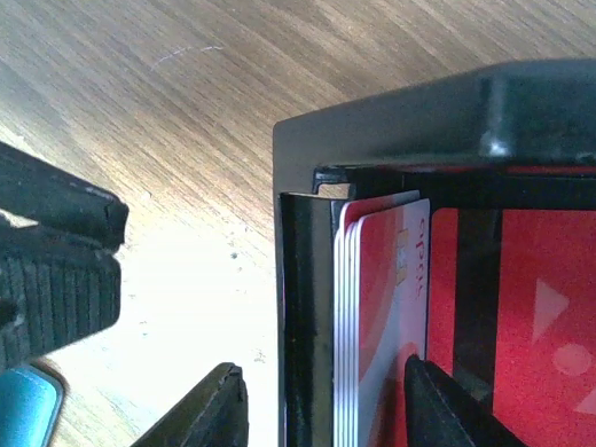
[INFO] camera-to-spot at (434, 284) distance: 11.5 cm
[INFO] spatial distance the spot at (26, 265) to the spot at (488, 324): 10.1 cm
[INFO] the spot at (434, 284) to the spot at (48, 195) straight line: 9.0 cm
